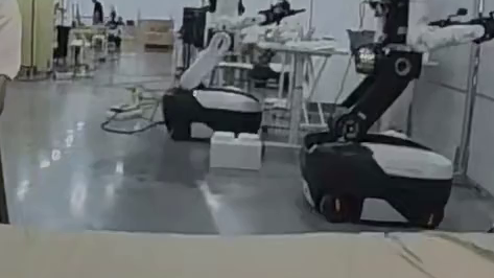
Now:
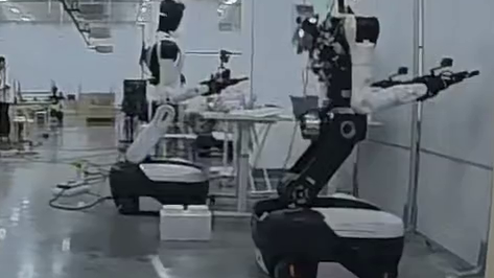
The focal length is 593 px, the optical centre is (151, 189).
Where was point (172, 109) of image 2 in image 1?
[229, 37]
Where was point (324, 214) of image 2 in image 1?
[373, 150]
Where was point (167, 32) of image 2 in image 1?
out of view
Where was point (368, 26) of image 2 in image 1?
out of view
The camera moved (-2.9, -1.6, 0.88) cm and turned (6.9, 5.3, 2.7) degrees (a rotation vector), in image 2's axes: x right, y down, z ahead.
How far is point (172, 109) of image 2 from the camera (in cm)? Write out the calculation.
Match in image 1: (229, 37)
Lens distortion: small
Without the rotation = (229, 37) rotated by (-6.9, -5.3, -2.7) degrees = (167, 110)
Disparity in x = 167 − 172 = -5 px, too small to triangulate
Estimated depth ≈ 418.4 cm
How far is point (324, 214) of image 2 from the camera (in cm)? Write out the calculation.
Match in image 1: (373, 150)
Lens distortion: too large to triangulate
Estimated depth ≈ 261.0 cm
